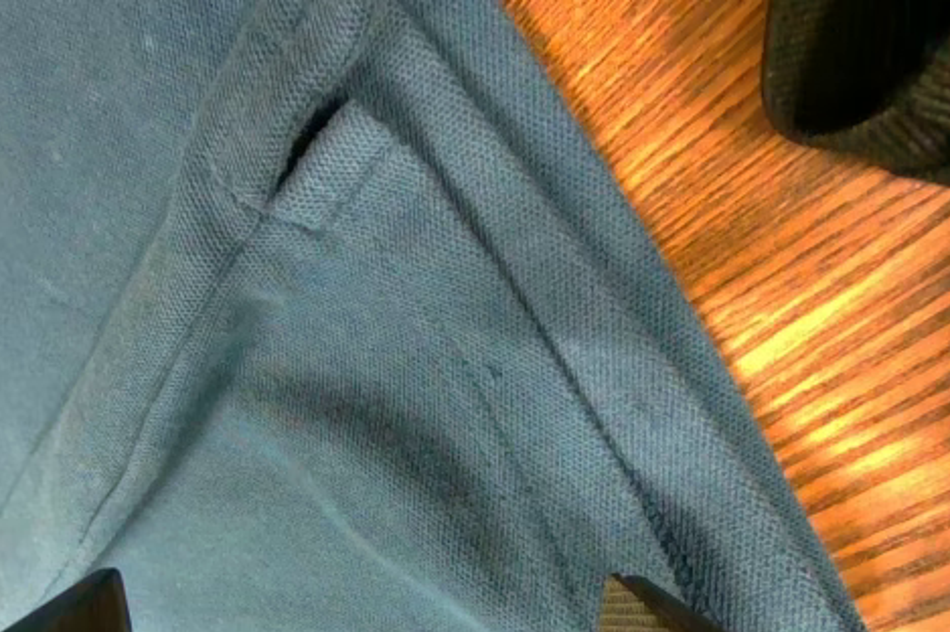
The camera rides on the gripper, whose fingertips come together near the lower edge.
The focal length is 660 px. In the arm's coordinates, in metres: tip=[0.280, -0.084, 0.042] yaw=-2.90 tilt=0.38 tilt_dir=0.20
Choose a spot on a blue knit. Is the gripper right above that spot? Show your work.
Blue knit: pixel (343, 406)
Going straight down, the gripper lands at: (466, 445)
Gap right in the picture ~ -0.028 m
Gap up in the picture ~ 0.004 m
Picture right, in the arm's axes = (cos(yaw), sin(yaw)) = (cos(-2.90), sin(-2.90)) = (-0.971, -0.239)
Picture up, in the arm's axes = (-sin(yaw), cos(yaw)) = (0.239, -0.971)
Move = gap right * picture right + gap up * picture up = -0.028 * (-0.971, -0.239) + 0.004 * (0.239, -0.971) = (0.028, 0.003) m
Goal = tip + move = (0.280, -0.084) + (0.028, 0.003) = (0.308, -0.081) m
Distance to move = sqrt(0.028**2 + 0.003**2) = 0.028 m
Lined up (within 0.02 m)? 0.028 >= 0.02, so no
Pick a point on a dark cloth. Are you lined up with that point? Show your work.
Dark cloth: pixel (910, 73)
Going straight down, the gripper lands at: (466, 445)
Gap right in the picture ~ 0.054 m
Gap up in the picture ~ 0.071 m
Picture right, in the arm's axes = (cos(yaw), sin(yaw)) = (cos(-2.90), sin(-2.90)) = (-0.971, -0.239)
Picture up, in the arm's axes = (-sin(yaw), cos(yaw)) = (0.239, -0.971)
Move = gap right * picture right + gap up * picture up = 0.054 * (-0.971, -0.239) + 0.071 * (0.239, -0.971) = (-0.035, -0.082) m
Goal = tip + move = (0.280, -0.084) + (-0.035, -0.082) = (0.245, -0.166) m
Distance to move = sqrt((-0.035)**2 + (-0.082)**2) = 0.089 m
Lined up (within 0.02 m)? 0.089 >= 0.02, so no
